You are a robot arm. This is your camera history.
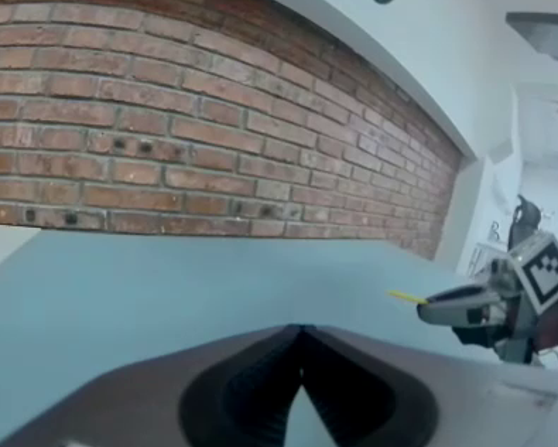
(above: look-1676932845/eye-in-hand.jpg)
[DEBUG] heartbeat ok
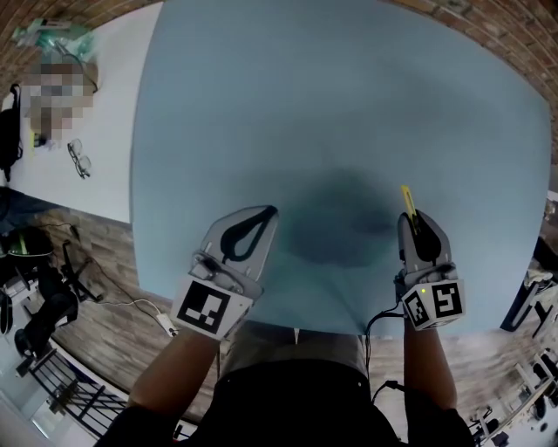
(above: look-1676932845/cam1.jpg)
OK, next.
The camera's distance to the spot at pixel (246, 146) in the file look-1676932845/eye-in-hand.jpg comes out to 21.3 in.
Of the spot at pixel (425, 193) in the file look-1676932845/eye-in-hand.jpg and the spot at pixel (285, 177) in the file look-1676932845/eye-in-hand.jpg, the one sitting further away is the spot at pixel (425, 193) in the file look-1676932845/eye-in-hand.jpg.
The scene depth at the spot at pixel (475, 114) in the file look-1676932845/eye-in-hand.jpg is 36.5 in.
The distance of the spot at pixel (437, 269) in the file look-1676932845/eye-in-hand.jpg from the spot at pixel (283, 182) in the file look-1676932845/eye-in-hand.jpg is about 24.5 in.
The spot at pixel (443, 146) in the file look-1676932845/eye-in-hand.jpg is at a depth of 41.2 in.
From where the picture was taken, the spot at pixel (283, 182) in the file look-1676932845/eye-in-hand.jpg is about 24.5 in away.
